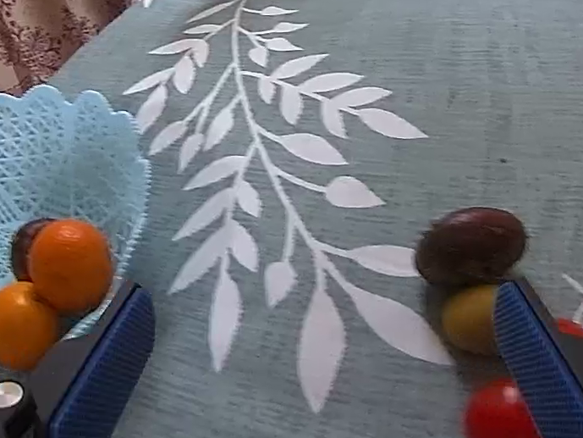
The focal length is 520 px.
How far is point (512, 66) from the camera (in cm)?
29.1
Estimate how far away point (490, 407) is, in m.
0.139
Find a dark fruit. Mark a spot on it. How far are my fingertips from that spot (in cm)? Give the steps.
Where the fingertips would meet: pixel (328, 290), depth: about 12.9 cm
Dark fruit: pixel (472, 244), depth: about 17.2 cm
Forward = object depth - fingertip depth = 17.2 - 12.9 = 4.3 cm
Right of the fingertips: about 5.0 cm
Down from the fingertips: about -0.3 cm
Total distance = sqrt(forward^2 + right^2 + down^2) = sqrt(4.3^2 + 5.0^2 + (-0.3)^2) = 6.6 cm
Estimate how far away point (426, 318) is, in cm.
19.0
